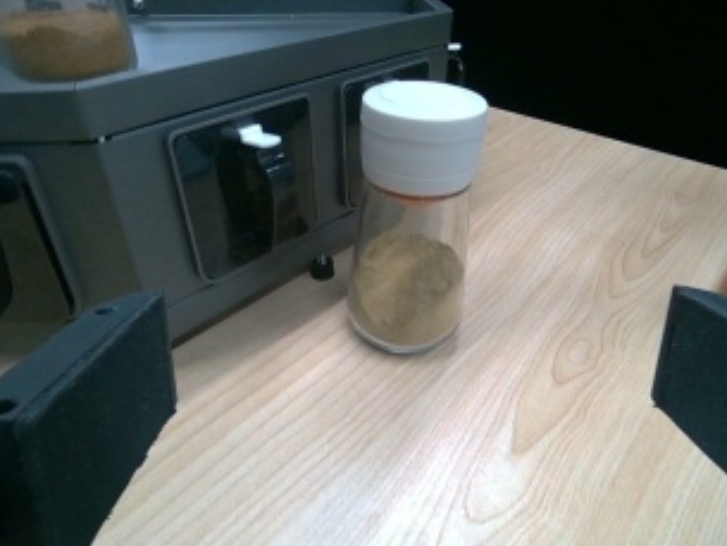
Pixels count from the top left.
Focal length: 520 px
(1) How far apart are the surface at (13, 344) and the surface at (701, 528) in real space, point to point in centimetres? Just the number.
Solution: 34.1
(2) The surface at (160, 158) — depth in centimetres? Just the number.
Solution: 23.6
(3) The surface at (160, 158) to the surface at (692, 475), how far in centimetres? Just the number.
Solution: 28.5
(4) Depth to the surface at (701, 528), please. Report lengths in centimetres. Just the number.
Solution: 21.7
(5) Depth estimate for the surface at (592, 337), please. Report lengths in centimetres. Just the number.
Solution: 31.7
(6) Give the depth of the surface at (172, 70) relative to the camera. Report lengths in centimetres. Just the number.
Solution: 22.6
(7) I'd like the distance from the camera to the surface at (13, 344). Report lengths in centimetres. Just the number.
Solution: 27.1
